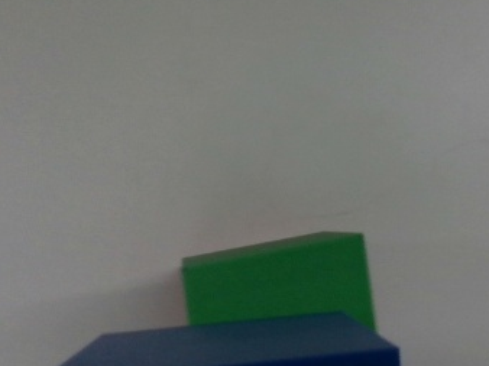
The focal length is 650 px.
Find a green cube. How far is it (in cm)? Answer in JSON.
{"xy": [277, 281], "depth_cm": 22.0}
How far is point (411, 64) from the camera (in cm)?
26.6
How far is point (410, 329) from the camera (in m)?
0.271
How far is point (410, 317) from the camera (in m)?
0.270
